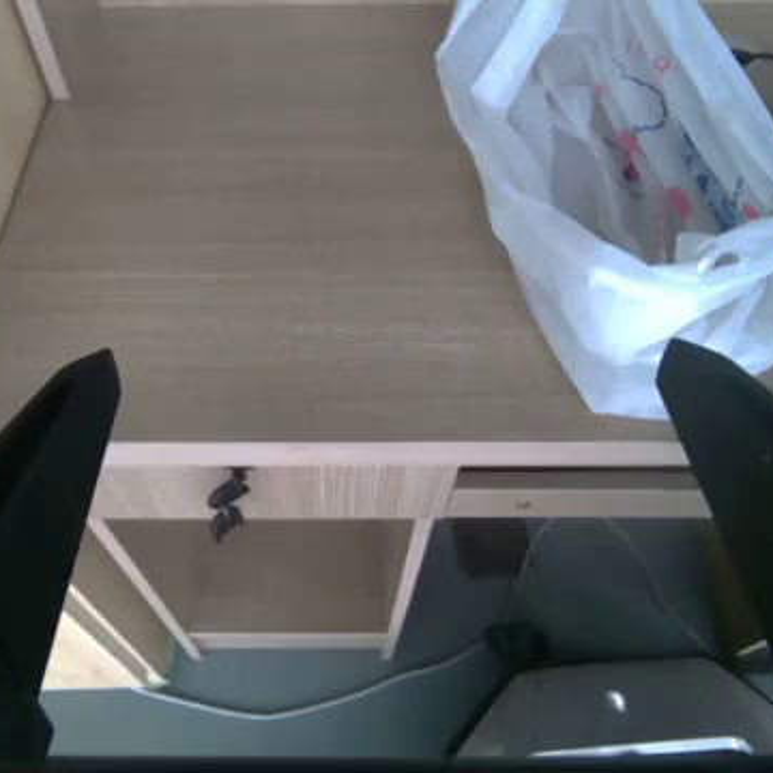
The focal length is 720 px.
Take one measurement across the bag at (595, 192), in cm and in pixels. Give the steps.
Actual size ≈ 17.4 cm
Opposite edges: (501, 238), (765, 112)
Size in pixels = √((765 − 501)² + (238 − 112)²) = 293 px
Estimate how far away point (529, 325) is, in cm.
45.0
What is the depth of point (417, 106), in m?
0.574
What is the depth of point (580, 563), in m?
1.076
